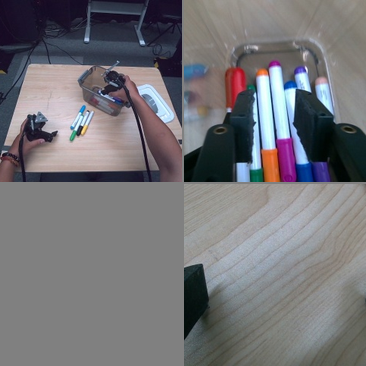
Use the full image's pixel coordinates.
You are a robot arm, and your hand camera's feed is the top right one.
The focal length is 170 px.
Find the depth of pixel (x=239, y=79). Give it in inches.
7.0 inches

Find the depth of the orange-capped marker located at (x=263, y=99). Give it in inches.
7.0 inches

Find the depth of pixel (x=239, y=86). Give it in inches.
6.9 inches

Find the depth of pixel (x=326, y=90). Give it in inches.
7.6 inches

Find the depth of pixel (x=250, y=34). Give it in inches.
8.4 inches

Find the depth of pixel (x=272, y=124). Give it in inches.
6.9 inches

